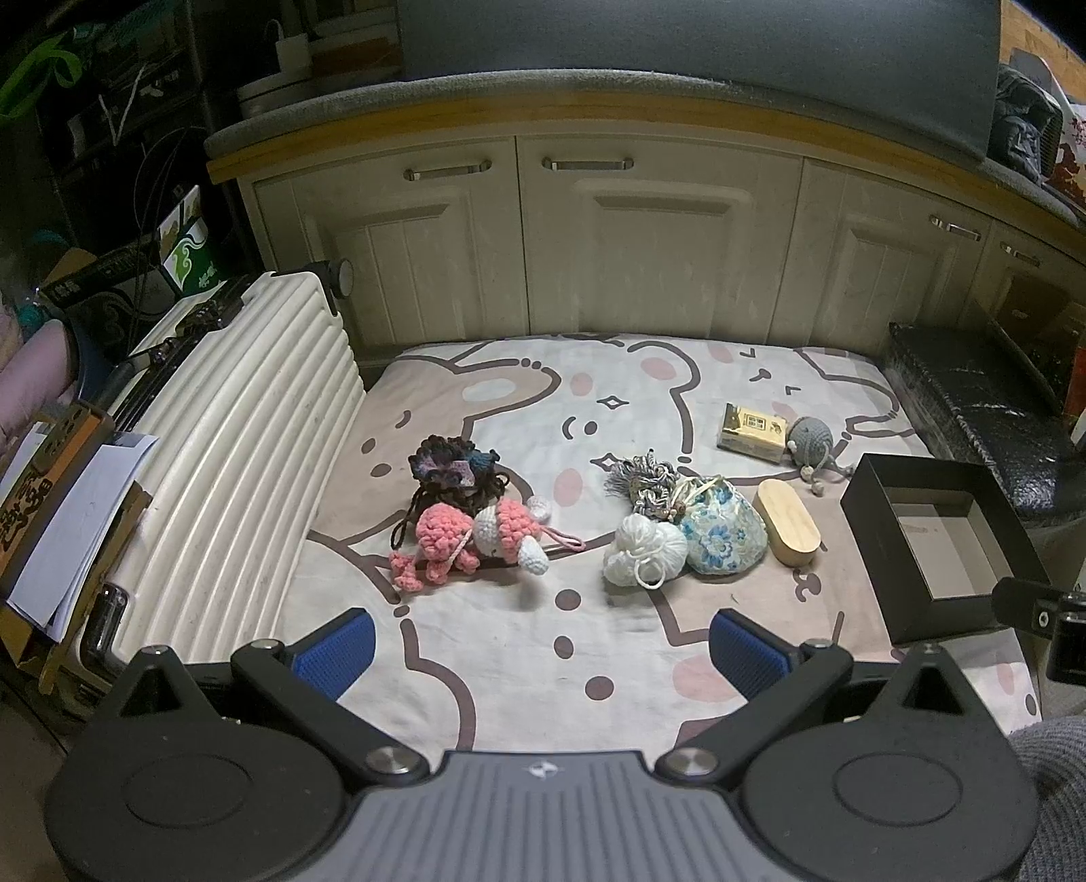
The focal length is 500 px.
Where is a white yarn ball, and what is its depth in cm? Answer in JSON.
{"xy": [645, 547], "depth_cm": 36.7}
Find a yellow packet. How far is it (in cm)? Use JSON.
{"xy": [752, 431], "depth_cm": 47.1}
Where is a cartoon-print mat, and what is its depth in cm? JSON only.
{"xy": [611, 408], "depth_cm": 54.7}
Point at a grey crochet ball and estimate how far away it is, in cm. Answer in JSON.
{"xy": [812, 438], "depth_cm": 45.1}
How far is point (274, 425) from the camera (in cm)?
42.0
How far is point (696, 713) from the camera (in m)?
0.31
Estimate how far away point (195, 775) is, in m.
0.05
